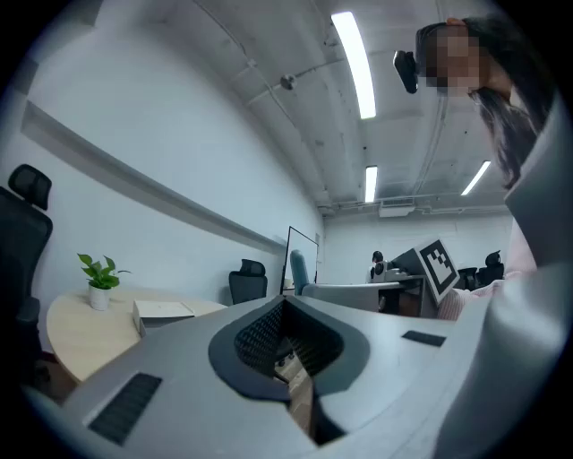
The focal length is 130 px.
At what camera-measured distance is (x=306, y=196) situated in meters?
3.314

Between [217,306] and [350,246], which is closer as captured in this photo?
[217,306]

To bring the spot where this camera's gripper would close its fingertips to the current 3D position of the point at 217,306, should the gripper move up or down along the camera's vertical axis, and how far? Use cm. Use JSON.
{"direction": "down", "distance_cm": 52.3}

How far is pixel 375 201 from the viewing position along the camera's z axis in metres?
3.503

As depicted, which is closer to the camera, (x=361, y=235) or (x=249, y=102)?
(x=249, y=102)

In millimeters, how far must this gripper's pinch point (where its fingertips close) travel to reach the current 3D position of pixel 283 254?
2350

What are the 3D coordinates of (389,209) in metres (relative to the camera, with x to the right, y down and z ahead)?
(3.066, -0.497, 3.359)

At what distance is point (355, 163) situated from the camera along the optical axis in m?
2.676

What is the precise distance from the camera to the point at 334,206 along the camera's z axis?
3.971m

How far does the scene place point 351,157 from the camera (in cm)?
255.2

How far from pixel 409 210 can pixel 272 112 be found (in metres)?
4.324

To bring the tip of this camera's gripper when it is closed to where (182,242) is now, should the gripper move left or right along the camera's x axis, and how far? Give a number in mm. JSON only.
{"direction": "left", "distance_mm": 880}

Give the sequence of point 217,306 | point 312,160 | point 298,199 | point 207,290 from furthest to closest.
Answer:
point 298,199 → point 312,160 → point 207,290 → point 217,306

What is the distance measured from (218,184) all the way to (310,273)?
2051mm

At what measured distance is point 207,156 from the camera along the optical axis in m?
1.077

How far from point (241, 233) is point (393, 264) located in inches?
63.12

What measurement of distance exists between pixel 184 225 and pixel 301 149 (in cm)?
232.3

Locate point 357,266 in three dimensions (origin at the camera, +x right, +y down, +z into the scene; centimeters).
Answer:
(218.0, 120.9, 368.0)

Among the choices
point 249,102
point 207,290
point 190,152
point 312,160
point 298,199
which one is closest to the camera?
point 190,152

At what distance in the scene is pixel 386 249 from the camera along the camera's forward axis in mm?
3511

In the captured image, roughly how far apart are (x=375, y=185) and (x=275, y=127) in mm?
2269

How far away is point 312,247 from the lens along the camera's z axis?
261.6 cm

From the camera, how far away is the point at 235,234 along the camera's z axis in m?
1.536

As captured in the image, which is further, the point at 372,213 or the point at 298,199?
the point at 372,213

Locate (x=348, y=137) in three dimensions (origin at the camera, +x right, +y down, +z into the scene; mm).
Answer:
(1210, -1681, 2156)

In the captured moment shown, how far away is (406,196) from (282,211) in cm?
357.8

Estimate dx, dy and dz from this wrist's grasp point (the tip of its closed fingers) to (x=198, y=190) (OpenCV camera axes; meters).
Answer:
(-0.731, -0.354, 0.893)
